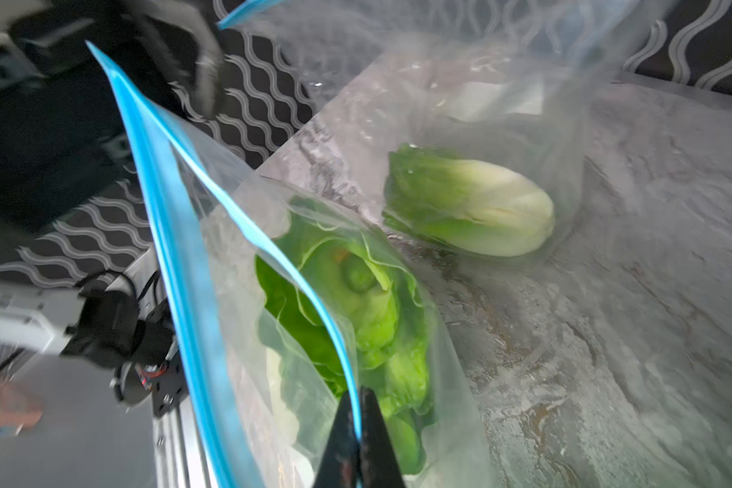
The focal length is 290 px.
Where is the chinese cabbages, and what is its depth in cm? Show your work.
Position in the image: (473, 205)
Endpoints: (386, 184), (554, 225)
Span in the image = √((554 - 386)² + (225 - 184)²) = 173 px
Physical span ≈ 17.9 cm
Distance = focal length · physical span / span in the image = 290 · 17.9 / 173 = 30.0 cm
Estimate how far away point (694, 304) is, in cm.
25.5
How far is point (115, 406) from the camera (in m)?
0.482
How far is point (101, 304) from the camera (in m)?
0.395
